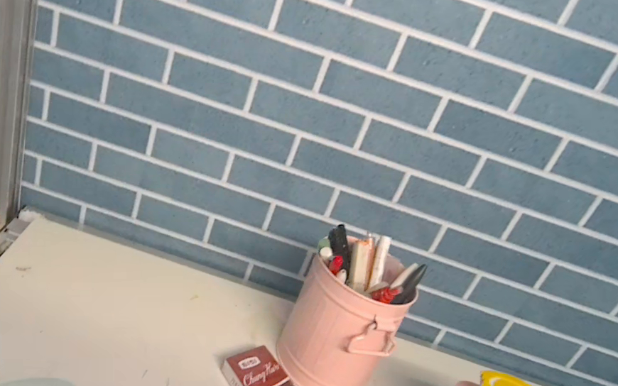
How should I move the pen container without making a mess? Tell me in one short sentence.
Keep it upright so the pens don't spill out.

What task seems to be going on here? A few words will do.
No clear task is visible

Depth of the pink pen holder located at 338,343 from the viewer?
17.0 inches

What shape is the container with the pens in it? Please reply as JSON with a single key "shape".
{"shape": "cylindrical"}

Give me the depth of the spot at 324,105.
20.1 inches

Please tell me the depth of the spot at 337,156 as seen from the camera.
21.0 inches

So how far away from us is the spot at 199,274 in this picture?
20.9 inches

